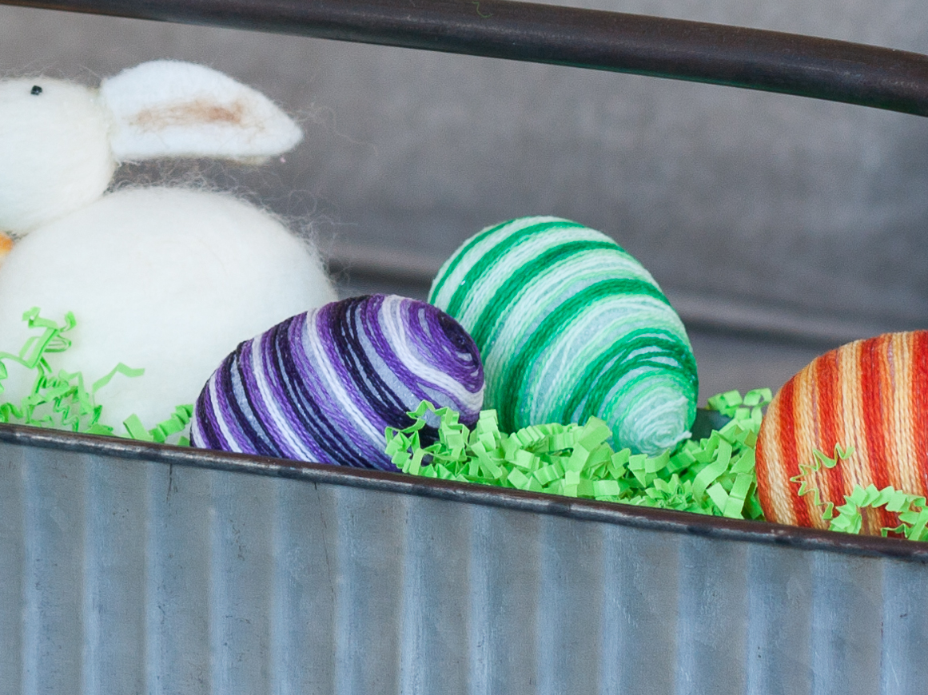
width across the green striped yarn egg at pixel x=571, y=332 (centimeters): 4.6
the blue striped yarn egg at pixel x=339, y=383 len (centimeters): 5.9
